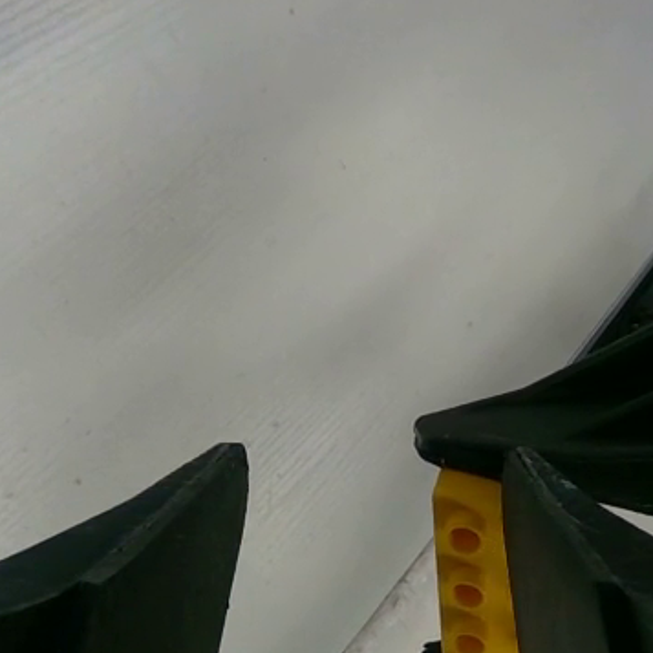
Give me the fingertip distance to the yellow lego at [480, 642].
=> Right now, the yellow lego at [480, 642] is 5.6cm from the gripper tips.
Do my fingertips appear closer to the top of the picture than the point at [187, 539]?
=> Yes.
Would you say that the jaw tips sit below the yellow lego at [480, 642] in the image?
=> No.
